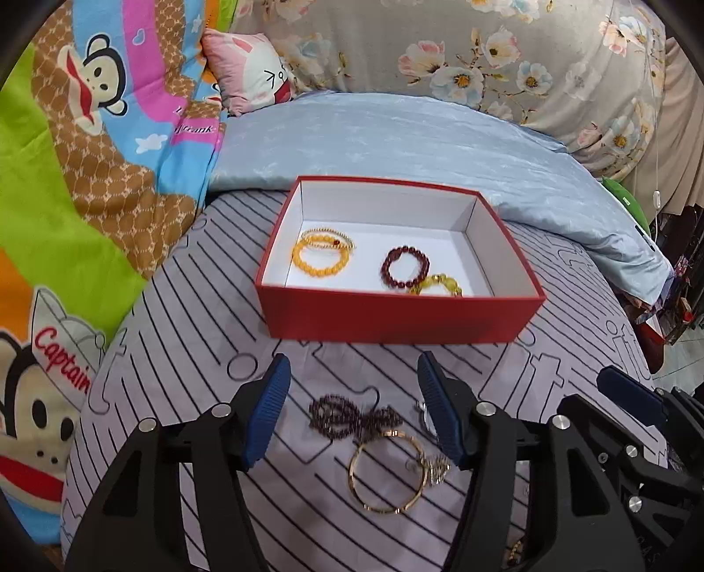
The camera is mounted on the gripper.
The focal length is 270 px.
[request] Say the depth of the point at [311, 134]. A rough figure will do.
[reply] 0.50 meters
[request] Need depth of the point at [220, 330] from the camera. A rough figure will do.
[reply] 0.22 meters
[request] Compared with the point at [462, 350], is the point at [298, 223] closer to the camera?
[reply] no
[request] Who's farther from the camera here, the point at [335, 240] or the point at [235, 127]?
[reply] the point at [235, 127]
